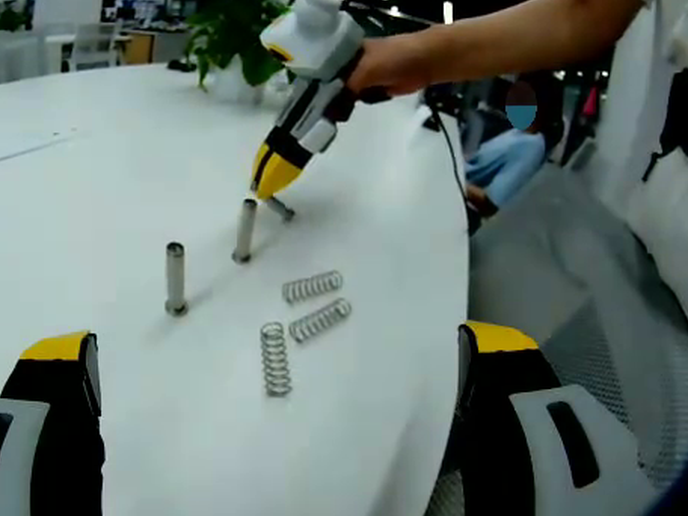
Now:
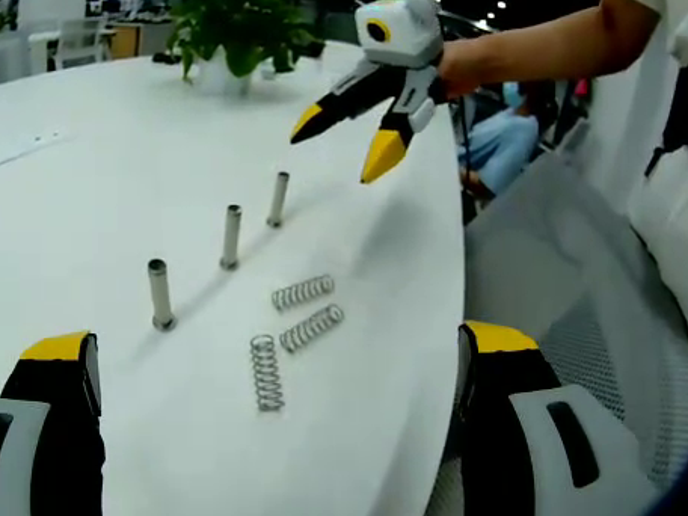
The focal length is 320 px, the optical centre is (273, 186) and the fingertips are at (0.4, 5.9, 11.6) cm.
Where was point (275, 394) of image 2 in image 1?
[283, 379]
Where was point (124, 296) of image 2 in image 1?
[137, 283]
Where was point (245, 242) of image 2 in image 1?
[257, 236]
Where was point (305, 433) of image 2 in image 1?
[312, 421]
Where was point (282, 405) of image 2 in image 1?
[290, 390]
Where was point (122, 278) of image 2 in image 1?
[136, 266]
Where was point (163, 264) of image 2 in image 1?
[181, 248]
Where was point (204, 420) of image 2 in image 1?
[213, 403]
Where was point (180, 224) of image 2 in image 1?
[194, 218]
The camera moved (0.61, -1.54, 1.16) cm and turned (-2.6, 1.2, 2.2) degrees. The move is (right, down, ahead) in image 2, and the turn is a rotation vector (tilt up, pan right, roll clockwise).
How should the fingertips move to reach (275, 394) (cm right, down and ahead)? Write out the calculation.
Same point in image 1: (283, 379)
Lens distortion: too large to triangulate
Depth ≈ 17.2 cm
Right of the camera ≈ 0.1 cm
Down from the camera ≈ 13.2 cm
Offset = (right, down, depth) - fingertips = (0.1, 13.2, 17.2) - (0.4, 5.9, 11.6) = (-0.3, 7.3, 5.6) cm
Between the fingers? no
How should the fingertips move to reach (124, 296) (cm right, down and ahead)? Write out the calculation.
Same point in image 1: (137, 283)
Lens distortion: too large to triangulate
Depth ≈ 21.8 cm
Right of the camera ≈ -11.5 cm
Down from the camera ≈ 8.5 cm
Offset = (right, down, depth) - fingertips = (-11.5, 8.5, 21.8) - (0.4, 5.9, 11.6) = (-11.9, 2.6, 10.2) cm
Between the fingers? no
